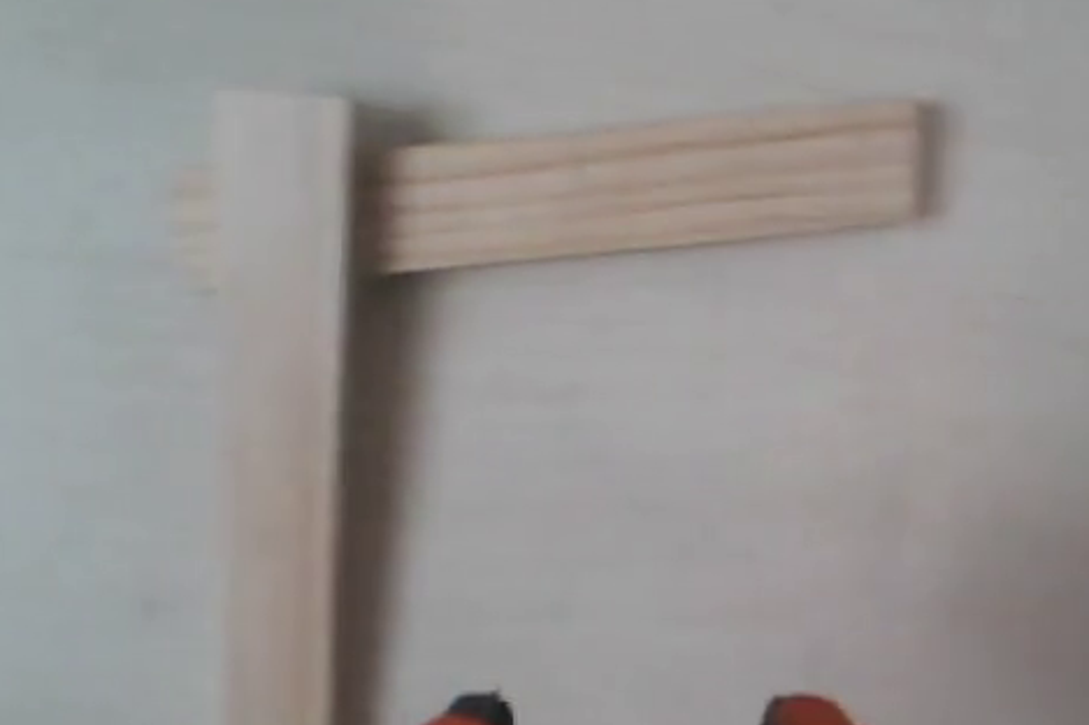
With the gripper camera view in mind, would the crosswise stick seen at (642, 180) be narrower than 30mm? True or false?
True.
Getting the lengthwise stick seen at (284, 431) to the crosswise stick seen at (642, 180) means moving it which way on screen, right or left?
Right.
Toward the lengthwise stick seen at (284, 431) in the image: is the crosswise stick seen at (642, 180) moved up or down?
Down.
